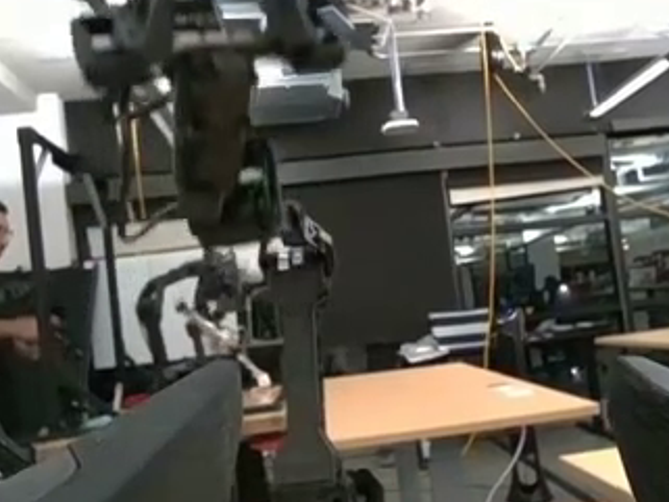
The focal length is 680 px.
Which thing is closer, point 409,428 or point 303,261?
point 303,261

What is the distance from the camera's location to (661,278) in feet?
15.537

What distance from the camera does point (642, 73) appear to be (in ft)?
16.795

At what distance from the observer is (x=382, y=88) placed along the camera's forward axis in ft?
16.773

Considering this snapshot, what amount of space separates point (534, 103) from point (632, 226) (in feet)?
3.899

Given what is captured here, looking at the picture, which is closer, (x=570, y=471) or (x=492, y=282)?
(x=570, y=471)

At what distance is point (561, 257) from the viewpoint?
490.0cm

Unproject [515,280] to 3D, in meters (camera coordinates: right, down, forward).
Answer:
(1.320, 0.212, 4.855)

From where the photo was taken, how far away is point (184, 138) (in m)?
0.515

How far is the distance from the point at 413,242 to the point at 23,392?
2571 mm

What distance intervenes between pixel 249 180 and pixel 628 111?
16.966 ft

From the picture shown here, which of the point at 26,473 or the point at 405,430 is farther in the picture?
the point at 405,430

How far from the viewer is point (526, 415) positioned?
1.685 meters

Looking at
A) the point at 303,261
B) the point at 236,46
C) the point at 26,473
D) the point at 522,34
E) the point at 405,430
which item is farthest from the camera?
the point at 522,34

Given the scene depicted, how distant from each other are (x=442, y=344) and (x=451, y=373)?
1165mm

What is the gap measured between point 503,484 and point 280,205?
292.8cm

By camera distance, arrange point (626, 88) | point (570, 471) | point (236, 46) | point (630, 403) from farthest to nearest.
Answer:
point (626, 88), point (570, 471), point (236, 46), point (630, 403)

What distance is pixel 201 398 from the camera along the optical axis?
0.292 ft

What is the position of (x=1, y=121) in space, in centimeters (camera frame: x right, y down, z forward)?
(-210.2, -81.5, 445.8)

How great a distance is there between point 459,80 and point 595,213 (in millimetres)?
1435

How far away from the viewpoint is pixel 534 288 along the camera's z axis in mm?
4842

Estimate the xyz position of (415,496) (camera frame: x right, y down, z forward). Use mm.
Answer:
(346, 1042, 2829)

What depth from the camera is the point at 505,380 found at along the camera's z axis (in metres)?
2.385
